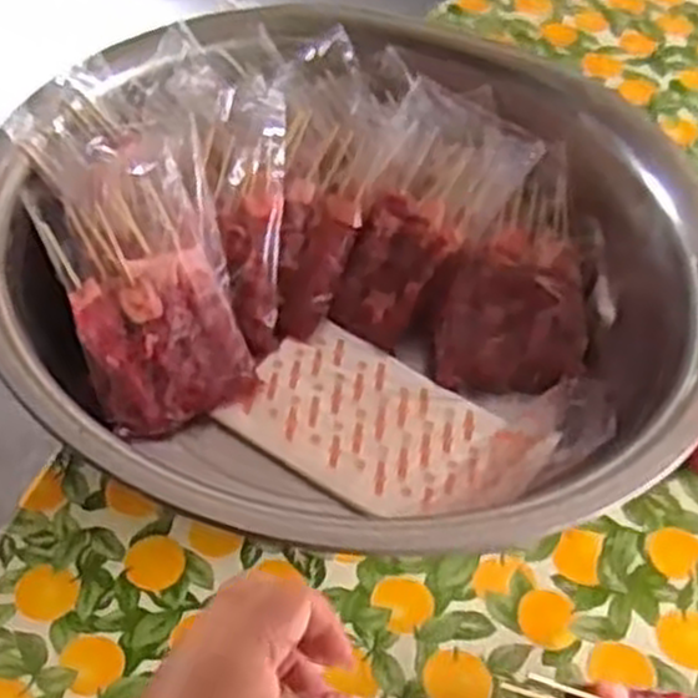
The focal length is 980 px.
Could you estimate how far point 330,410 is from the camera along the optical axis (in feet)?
2.776

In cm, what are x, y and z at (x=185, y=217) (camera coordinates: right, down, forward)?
(-14.1, -11.3, 83.0)

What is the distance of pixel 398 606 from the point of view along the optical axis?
2.452ft

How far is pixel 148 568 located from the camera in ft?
2.402

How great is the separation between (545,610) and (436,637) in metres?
0.088

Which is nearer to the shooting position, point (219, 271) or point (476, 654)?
point (476, 654)

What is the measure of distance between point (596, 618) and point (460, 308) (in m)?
0.284

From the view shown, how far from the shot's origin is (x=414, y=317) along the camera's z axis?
3.005 feet

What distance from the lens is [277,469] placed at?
80.4 centimetres

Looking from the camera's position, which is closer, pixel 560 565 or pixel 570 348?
pixel 560 565

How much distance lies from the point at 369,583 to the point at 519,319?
11.07 inches

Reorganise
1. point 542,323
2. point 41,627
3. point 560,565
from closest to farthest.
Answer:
1. point 41,627
2. point 560,565
3. point 542,323

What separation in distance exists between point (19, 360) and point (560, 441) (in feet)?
1.409

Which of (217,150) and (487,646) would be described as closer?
(487,646)

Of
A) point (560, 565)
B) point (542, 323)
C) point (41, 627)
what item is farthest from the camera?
point (542, 323)

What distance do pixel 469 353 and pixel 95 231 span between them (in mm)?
344

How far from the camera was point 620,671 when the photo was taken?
748 mm

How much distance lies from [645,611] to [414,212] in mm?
380

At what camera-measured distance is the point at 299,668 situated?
1.528 ft

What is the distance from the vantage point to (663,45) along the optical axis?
1265mm

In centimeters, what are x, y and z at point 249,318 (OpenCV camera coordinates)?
(-9.0, -2.7, 87.1)

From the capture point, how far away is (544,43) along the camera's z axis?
4.118 ft

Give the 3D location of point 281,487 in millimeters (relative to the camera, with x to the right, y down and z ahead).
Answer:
(-56, 112, 788)
